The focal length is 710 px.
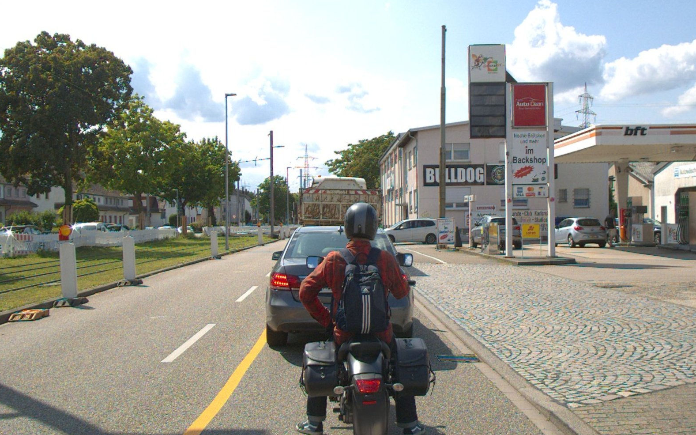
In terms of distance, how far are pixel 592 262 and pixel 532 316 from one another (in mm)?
13418

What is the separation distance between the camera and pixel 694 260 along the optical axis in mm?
24510

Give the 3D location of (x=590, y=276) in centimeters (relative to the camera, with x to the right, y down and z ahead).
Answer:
(624, 144, 1824)

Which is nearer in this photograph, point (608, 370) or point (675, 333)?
point (608, 370)

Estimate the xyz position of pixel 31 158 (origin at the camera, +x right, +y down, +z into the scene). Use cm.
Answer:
(-1638, -292, 3711)

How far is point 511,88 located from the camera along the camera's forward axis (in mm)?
25639

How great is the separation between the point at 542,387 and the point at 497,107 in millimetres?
20107

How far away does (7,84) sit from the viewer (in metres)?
40.4

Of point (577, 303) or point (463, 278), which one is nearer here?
point (577, 303)

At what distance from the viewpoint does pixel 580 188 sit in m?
60.0

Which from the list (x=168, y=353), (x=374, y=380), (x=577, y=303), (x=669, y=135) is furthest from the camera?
(x=669, y=135)

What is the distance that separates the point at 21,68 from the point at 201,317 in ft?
107

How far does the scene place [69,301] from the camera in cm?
1420

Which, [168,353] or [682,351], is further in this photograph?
[168,353]

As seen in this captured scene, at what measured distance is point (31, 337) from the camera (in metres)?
10.3

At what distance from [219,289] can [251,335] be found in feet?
22.8

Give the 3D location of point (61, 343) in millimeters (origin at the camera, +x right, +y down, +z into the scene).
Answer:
(-3829, 1608, 9532)

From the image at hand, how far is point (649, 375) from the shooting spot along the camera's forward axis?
22.7 ft

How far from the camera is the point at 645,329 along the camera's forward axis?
940 centimetres

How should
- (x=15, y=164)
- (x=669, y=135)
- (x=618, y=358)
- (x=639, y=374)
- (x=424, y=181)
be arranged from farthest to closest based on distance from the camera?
(x=424, y=181) → (x=15, y=164) → (x=669, y=135) → (x=618, y=358) → (x=639, y=374)

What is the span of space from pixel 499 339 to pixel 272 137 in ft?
204

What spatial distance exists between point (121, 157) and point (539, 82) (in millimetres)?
37372

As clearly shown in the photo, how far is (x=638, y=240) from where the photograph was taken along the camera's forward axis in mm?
35092
